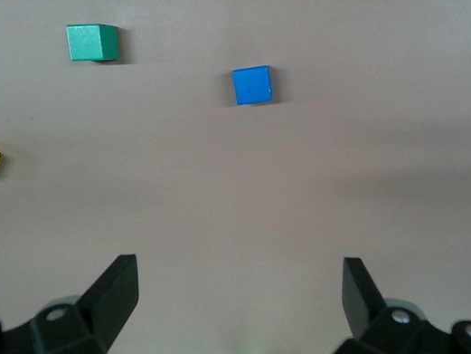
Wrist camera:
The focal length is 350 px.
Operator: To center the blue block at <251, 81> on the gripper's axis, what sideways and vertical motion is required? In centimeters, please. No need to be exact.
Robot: left 1 centimeter; up 10 centimeters
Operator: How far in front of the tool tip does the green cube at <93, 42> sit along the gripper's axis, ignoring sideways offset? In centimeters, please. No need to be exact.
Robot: about 35 centimeters
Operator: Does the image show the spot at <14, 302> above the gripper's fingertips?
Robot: no
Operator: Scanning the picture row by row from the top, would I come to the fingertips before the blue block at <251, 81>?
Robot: no
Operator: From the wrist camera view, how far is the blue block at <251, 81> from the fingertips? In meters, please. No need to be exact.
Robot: about 0.37 meters
